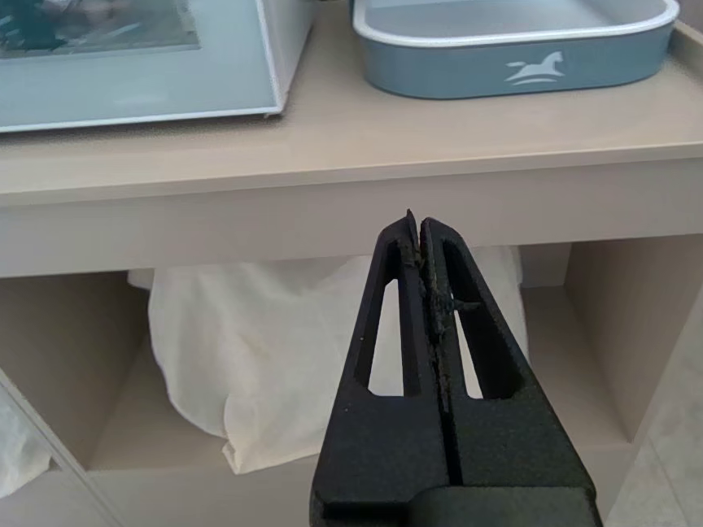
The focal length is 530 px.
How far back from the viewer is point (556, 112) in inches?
19.50

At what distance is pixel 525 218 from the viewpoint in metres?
0.49

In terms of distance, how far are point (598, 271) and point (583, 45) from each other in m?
0.43

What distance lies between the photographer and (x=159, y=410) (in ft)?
2.87

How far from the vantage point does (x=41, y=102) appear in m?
0.52

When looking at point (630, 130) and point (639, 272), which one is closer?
point (630, 130)

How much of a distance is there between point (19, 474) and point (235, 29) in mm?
738

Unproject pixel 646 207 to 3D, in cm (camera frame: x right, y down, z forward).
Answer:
(27.4, -5.2, 47.8)

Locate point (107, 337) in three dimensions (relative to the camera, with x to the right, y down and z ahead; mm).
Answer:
(-401, 121, 894)

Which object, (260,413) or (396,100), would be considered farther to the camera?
(260,413)

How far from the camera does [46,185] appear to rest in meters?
0.47

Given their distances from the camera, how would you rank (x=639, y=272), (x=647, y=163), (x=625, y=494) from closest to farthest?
(x=647, y=163), (x=639, y=272), (x=625, y=494)

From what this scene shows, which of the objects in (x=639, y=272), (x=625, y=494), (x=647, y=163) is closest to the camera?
(x=647, y=163)

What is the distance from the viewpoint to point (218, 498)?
33.57 inches

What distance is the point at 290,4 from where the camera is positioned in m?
0.58

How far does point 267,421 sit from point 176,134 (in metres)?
0.44

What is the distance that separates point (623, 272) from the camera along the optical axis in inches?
28.94

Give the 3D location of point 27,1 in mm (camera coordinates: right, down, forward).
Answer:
(-277, -225, 466)

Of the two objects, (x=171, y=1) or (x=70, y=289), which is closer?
(x=171, y=1)

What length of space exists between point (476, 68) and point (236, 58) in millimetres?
228

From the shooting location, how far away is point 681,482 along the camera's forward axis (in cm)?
107.2

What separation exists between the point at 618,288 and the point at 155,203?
0.63 metres

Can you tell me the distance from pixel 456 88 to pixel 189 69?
256 millimetres
